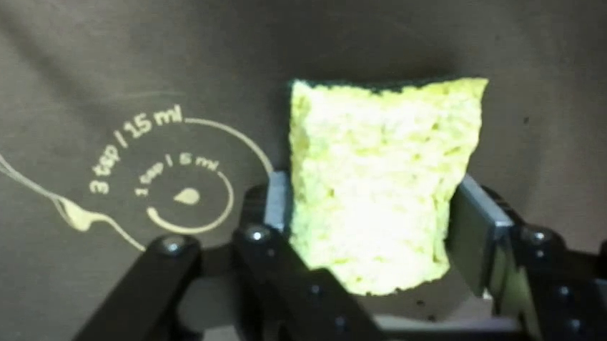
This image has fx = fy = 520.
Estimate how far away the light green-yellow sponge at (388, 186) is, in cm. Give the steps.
True size ≈ 4.6 cm
Edges: (293, 187), (456, 186)
Apparent size = √((456 - 293)² + (187 - 186)²) = 163 px
Distance from the camera = focal length × true size / apparent size = 520 × 4.6 / 163 = 14.7 cm
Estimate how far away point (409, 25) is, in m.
0.14
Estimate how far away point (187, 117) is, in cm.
15.4
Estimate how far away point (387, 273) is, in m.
0.15
